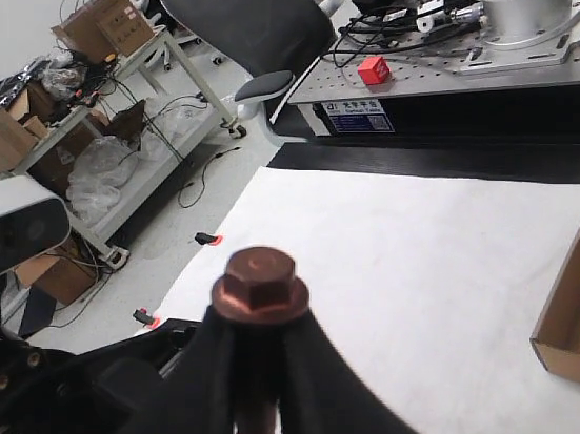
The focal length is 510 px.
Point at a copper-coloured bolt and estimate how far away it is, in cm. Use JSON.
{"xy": [258, 290], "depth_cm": 9.7}
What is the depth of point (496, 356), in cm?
46.2
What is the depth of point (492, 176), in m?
0.622
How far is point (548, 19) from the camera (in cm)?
62.2
